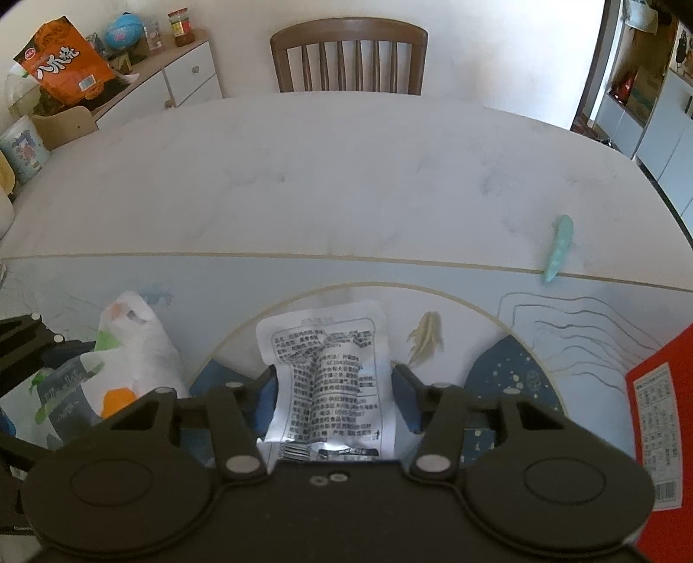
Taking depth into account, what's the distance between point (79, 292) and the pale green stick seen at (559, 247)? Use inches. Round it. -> roughly 16 inches
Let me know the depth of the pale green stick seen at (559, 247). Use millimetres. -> The depth is 214 millimetres.
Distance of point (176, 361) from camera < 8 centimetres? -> no
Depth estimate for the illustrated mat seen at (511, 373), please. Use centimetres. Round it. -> Its depth is about 17 centimetres.
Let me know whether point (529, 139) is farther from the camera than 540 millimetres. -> no
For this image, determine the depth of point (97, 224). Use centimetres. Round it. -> Roughly 27 centimetres from the viewpoint.
